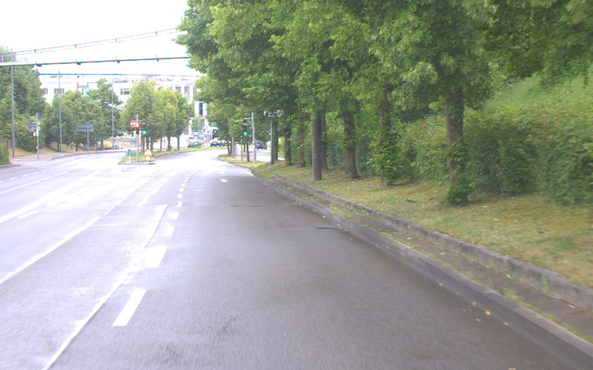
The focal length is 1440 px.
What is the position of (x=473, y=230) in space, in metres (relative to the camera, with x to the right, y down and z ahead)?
(2.36, 0.60, 19.35)

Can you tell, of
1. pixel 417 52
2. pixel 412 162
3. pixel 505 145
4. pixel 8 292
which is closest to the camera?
pixel 8 292

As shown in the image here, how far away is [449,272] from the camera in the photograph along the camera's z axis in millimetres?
16039

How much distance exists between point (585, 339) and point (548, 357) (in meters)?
0.38

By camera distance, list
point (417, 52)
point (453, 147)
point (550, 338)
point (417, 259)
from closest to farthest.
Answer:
point (550, 338) → point (417, 259) → point (417, 52) → point (453, 147)

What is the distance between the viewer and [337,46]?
39999 mm

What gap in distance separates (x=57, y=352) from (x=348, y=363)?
7.39ft

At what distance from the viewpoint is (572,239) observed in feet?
50.3

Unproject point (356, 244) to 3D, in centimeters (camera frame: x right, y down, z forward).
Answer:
(91, 91, 2200)

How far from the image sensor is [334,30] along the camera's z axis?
32.4 m

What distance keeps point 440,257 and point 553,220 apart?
1.87 m

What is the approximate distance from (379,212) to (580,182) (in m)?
8.04

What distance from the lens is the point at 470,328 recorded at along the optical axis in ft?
40.7

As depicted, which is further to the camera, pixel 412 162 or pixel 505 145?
pixel 412 162

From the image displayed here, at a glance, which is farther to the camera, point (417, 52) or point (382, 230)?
point (382, 230)

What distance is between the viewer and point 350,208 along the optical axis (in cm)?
3005

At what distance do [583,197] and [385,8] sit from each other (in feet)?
23.1

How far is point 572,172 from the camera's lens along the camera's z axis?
64.1ft

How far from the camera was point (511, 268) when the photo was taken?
15189 millimetres

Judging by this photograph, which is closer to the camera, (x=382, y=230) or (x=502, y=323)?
(x=502, y=323)

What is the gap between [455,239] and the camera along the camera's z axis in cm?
1892

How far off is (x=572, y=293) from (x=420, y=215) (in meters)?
10.9

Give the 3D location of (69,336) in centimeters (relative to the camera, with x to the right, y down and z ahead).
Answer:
(-183, 121, 1160)
